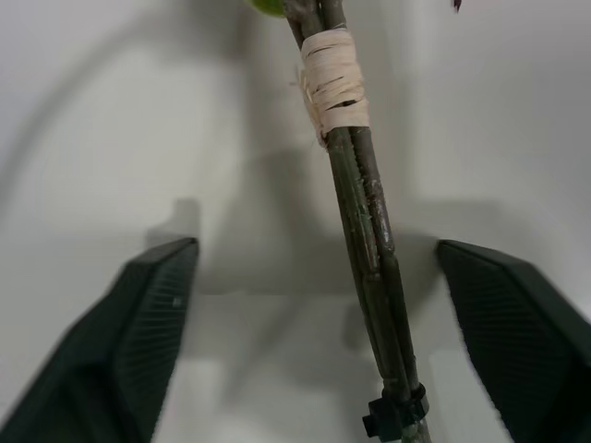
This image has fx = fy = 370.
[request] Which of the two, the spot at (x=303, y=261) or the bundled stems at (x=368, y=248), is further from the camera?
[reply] The spot at (x=303, y=261)
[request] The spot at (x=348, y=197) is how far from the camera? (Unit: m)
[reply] Approximately 0.085 m
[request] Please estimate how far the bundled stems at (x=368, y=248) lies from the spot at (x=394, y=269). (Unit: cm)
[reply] Approximately 0.8 cm
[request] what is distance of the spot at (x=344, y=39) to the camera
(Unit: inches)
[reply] Approximately 3.3 in
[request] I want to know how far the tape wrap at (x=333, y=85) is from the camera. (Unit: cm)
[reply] Approximately 8.3 cm
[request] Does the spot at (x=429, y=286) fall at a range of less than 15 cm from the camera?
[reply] Yes
